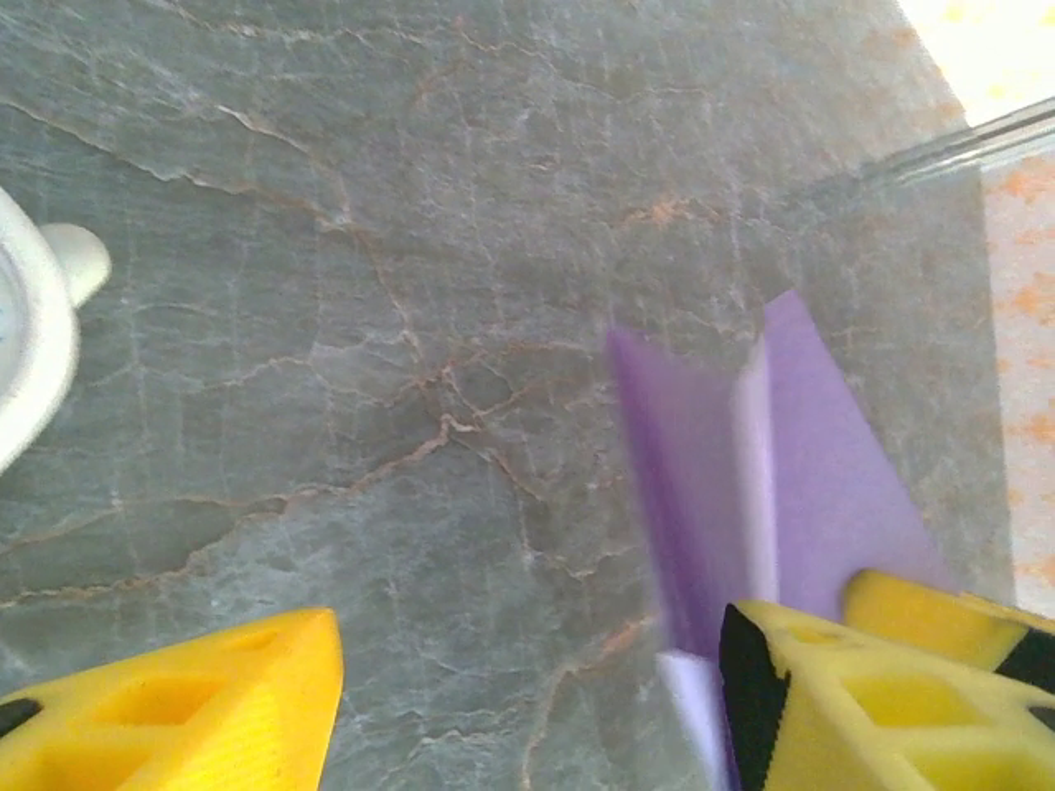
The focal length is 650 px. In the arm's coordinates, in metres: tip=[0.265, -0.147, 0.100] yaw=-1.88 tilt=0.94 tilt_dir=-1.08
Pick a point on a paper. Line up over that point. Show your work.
Paper: at (818, 506)
Spot straight below the gripper: (276, 585)
Error right in the picture ≈ 0.115 m
Error up in the picture ≈ 0.017 m
Picture right, in the arm's axes = (cos(yaw), sin(yaw)) = (cos(-1.88), sin(-1.88)) = (-0.304, -0.953)
Picture up, in the arm's axes = (-sin(yaw), cos(yaw)) = (0.953, -0.304)
Move = error right * picture right + error up * picture up = 0.115 * (-0.304, -0.953) + 0.017 * (0.953, -0.304) = (-0.019, -0.115) m
New position = tip + move = (0.265, -0.147) + (-0.019, -0.115) = (0.246, -0.262) m
Distance to move = sqrt((-0.019)^2 + (-0.115)^2) = 0.117 m
Lined up before moving (within 0.02 m)? 0.117 >= 0.02, so no
